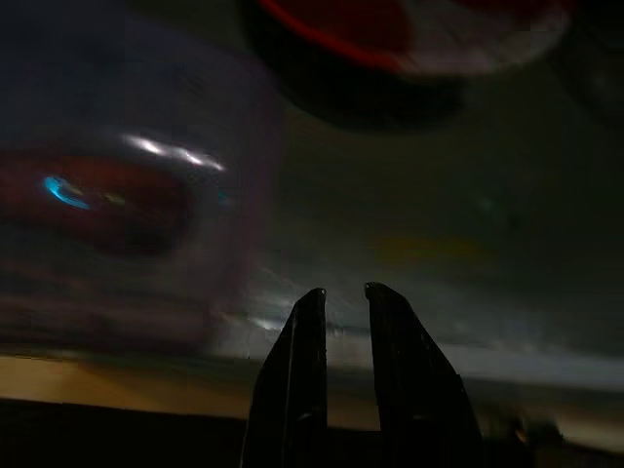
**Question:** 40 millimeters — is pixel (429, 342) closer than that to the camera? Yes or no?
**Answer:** No.

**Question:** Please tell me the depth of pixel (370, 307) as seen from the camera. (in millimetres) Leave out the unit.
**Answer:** 93

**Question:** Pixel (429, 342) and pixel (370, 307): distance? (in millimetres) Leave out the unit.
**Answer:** 15

